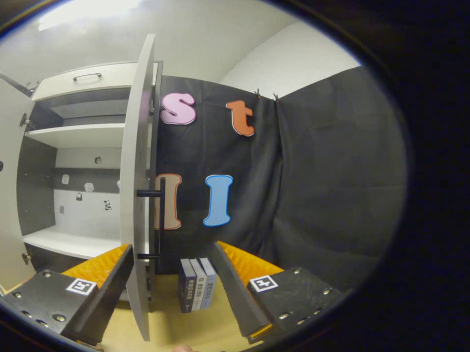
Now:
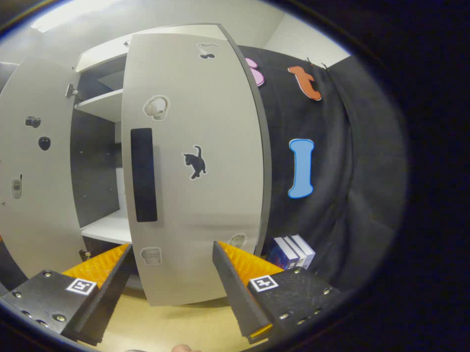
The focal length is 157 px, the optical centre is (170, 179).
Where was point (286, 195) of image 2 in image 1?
[201, 223]
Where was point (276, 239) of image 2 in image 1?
[182, 260]
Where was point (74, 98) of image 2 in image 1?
[26, 126]
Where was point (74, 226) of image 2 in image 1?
[17, 234]
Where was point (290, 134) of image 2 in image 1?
[209, 170]
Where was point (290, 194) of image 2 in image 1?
[205, 222]
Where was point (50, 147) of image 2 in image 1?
[3, 169]
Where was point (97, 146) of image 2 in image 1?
[38, 169]
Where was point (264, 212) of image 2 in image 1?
[150, 239]
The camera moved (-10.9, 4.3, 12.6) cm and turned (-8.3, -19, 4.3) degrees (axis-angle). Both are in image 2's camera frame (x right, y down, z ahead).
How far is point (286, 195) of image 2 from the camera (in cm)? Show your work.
In image 1: (201, 223)
Lens distortion: too large to triangulate
Depth by eye ≈ 56.6 cm
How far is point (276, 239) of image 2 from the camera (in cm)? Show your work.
In image 1: (182, 260)
Lens distortion: too large to triangulate
Depth by eye ≈ 41.7 cm
